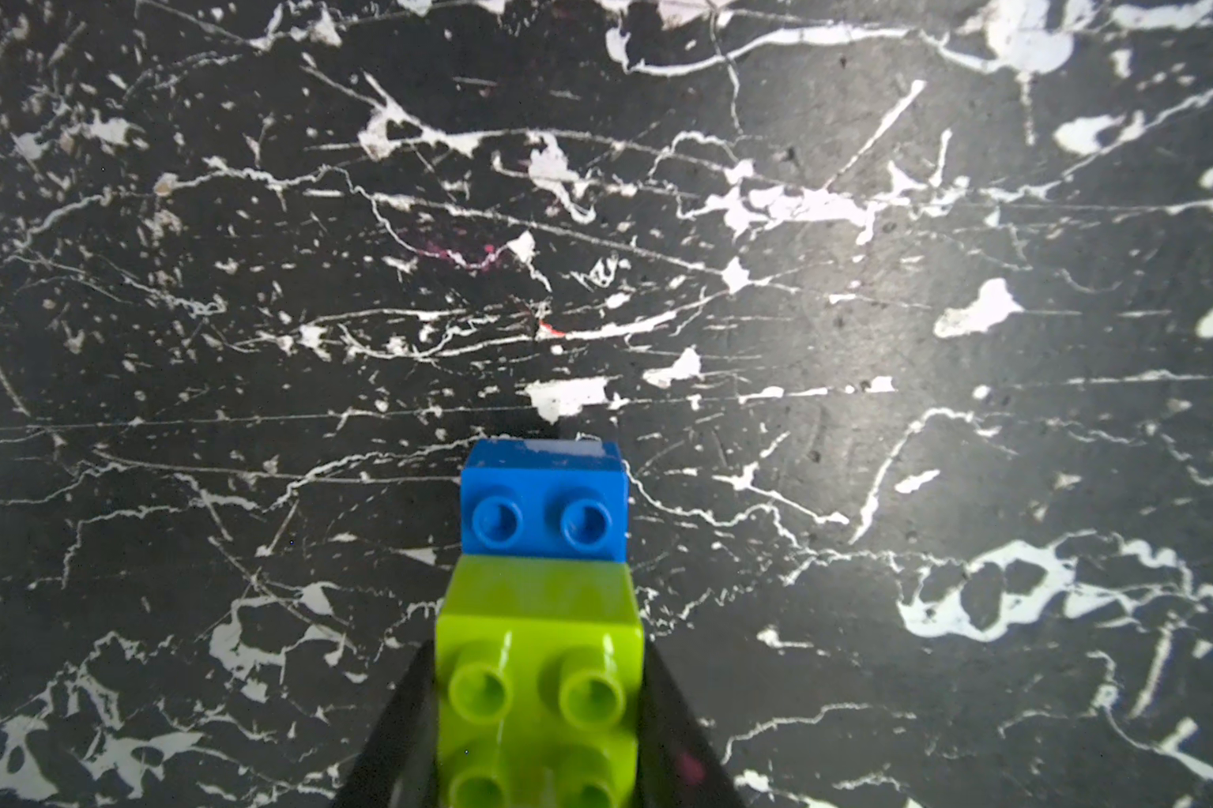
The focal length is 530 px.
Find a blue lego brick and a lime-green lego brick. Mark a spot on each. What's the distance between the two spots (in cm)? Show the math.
Blue lego brick: at (543, 490), depth ≈ 9.9 cm
Lime-green lego brick: at (537, 625), depth ≈ 8.1 cm
Gap across the image ≈ 1.5 cm
Depth gap = 9.9 - 8.1 = 1.8 cm
Total distance = √(gap across the image² + depth gap²) = √(1.5² + 1.8²) = 2.3 cm
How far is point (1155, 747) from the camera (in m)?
0.142
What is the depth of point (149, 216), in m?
0.133
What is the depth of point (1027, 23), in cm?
11.6
